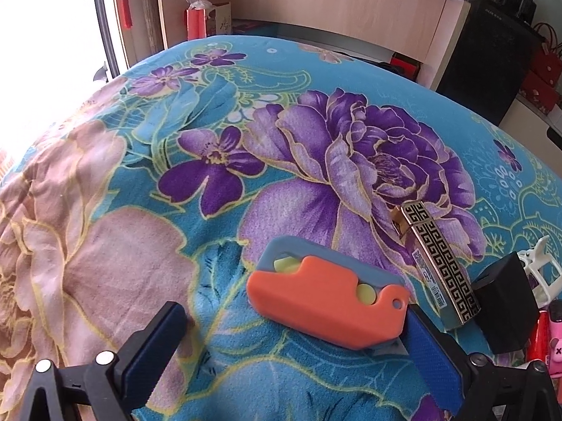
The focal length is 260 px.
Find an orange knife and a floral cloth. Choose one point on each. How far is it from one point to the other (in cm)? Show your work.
Orange knife: at (323, 307), depth ~ 9.5 cm
Floral cloth: at (76, 252), depth ~ 11.2 cm
Difference in the image plane ~ 14.0 cm
Depth difference = 11.2 - 9.5 = 1.7 cm
Distance = sqrt(difference in the image plane**2 + depth difference**2) = sqrt(14.0**2 + 1.7**2) = 14.1 cm
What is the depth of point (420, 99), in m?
0.242
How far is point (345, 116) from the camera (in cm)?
20.2
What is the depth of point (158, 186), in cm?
14.0
